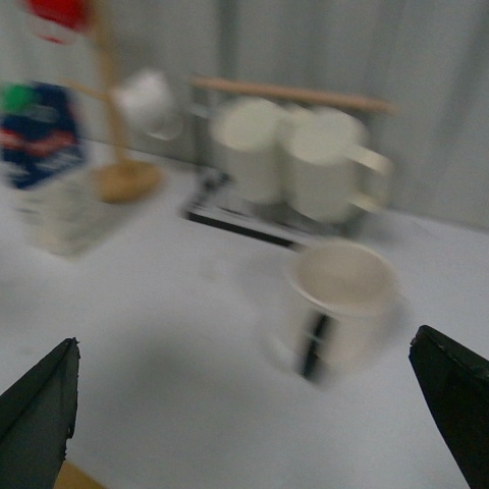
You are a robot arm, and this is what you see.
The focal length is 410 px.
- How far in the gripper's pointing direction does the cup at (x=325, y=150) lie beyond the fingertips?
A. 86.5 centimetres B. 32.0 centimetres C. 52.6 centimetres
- B. 32.0 centimetres
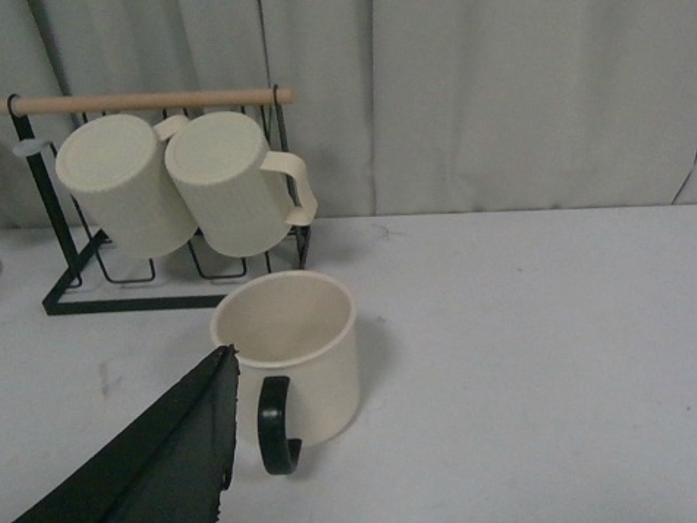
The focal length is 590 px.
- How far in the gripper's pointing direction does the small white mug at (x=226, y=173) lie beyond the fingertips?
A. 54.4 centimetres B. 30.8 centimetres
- B. 30.8 centimetres
